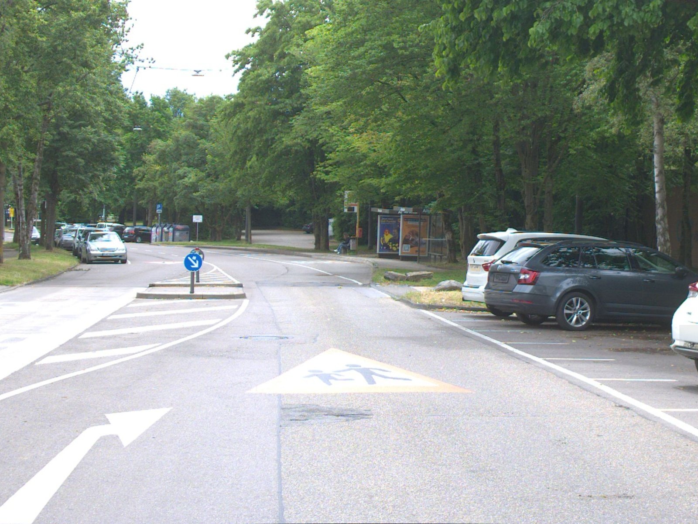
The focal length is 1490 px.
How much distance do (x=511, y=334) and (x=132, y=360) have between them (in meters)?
7.57

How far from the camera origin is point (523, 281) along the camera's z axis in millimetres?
24263

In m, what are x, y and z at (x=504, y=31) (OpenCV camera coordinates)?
(2.43, -3.59, 23.34)

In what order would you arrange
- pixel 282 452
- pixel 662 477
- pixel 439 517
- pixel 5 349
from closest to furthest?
pixel 439 517 → pixel 662 477 → pixel 282 452 → pixel 5 349

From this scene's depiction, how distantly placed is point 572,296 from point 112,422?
13347mm

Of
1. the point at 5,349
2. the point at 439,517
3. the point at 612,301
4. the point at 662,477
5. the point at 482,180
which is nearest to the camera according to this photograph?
the point at 439,517

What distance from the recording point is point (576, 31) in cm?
2513

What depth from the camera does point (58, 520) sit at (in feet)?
25.9

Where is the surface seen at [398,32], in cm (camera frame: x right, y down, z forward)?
(149, -679, 4448)

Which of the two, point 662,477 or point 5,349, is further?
point 5,349

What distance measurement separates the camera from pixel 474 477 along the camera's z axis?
31.1 feet

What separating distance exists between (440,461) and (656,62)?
786 inches

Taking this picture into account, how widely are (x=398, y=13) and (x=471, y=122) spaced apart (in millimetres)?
4809

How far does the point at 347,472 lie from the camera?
9619mm

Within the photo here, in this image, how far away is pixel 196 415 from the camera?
1233 cm

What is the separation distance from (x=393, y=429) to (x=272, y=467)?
83.1 inches

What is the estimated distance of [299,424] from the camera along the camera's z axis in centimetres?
1195

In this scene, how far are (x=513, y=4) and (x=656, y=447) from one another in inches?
479

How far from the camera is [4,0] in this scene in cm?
3890

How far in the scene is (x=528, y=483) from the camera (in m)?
9.34

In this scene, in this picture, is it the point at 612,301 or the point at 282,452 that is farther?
the point at 612,301

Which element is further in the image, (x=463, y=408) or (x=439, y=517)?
(x=463, y=408)

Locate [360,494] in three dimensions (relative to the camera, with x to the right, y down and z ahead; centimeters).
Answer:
(7, 136, 877)
